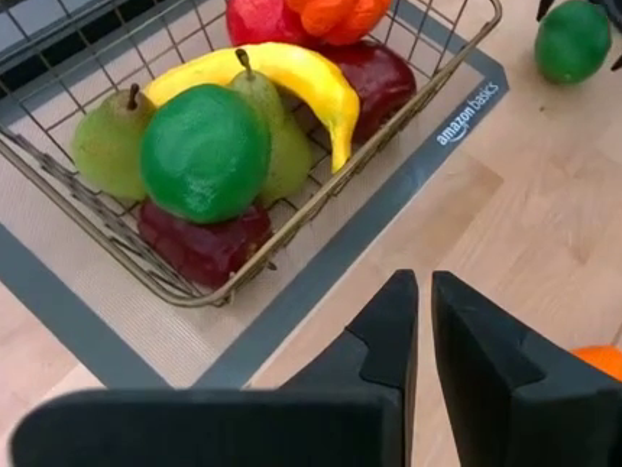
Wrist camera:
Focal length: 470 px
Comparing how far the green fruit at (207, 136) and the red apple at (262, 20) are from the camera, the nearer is the green fruit.
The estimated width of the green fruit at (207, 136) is 6.4 cm.
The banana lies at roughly 31.2 cm from the camera.
